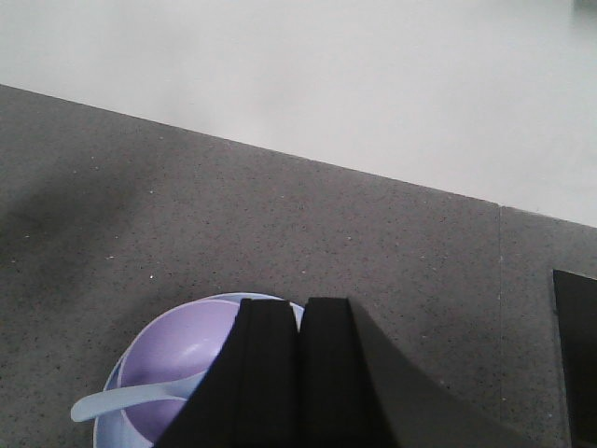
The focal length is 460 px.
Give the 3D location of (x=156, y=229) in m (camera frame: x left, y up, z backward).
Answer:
(0.174, -0.026, -0.567)

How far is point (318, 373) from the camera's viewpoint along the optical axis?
0.087 meters

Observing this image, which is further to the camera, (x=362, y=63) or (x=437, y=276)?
(x=362, y=63)

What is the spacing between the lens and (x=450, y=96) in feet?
1.862

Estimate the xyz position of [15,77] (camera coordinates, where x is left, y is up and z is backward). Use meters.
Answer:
(0.475, 0.219, -0.782)

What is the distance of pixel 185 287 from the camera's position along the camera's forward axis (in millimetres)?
504

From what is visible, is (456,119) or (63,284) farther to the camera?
(456,119)

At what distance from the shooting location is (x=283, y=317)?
10.2 cm

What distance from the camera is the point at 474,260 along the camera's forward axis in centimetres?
56.0

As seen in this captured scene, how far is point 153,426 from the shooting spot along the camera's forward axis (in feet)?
1.221

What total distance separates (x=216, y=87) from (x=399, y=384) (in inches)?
25.10

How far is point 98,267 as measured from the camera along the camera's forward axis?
0.518m

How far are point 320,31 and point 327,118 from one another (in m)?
0.118

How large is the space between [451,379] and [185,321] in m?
0.258

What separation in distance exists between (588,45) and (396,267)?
0.312 metres

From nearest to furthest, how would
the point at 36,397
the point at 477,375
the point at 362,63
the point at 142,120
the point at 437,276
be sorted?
the point at 36,397, the point at 477,375, the point at 437,276, the point at 362,63, the point at 142,120

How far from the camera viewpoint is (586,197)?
59.7cm

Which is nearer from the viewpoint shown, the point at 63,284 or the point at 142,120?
the point at 63,284

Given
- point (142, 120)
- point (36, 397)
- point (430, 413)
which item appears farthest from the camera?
point (142, 120)

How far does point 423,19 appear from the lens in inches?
20.56

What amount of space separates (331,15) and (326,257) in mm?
288

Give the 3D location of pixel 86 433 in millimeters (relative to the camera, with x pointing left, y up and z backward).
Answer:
(177, -188, -388)

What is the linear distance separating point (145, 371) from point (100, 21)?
0.505 m
